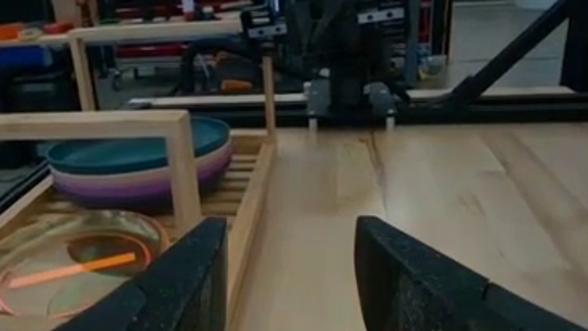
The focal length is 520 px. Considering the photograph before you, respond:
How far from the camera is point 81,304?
1.261 feet

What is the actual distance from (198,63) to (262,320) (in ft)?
9.39

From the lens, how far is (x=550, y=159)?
2.032ft

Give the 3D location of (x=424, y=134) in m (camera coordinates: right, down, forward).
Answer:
(0.175, -0.043, 0.720)

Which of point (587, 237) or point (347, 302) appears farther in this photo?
point (587, 237)

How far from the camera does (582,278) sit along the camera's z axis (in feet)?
1.35

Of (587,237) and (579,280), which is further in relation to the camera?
(587,237)

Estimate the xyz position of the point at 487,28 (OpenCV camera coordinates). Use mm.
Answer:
(1790, -1283, 4970)

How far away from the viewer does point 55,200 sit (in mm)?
559

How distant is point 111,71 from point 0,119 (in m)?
4.82

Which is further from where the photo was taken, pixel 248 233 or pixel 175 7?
pixel 175 7

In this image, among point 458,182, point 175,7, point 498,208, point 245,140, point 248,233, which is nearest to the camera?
point 248,233

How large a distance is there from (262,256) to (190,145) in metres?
0.20

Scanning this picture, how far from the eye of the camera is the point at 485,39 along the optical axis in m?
4.67

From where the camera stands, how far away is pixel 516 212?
508 mm

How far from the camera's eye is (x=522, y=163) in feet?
2.03

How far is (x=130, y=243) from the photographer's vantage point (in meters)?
0.46

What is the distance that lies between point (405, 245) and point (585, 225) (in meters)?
0.46

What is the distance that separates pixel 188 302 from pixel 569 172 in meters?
0.60

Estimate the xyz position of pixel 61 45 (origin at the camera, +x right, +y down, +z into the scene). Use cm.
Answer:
(-152.6, -78.7, 328.7)

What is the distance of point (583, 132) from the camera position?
701 mm

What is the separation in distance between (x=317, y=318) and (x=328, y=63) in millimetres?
451

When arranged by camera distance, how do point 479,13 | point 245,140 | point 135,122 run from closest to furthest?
point 135,122
point 245,140
point 479,13
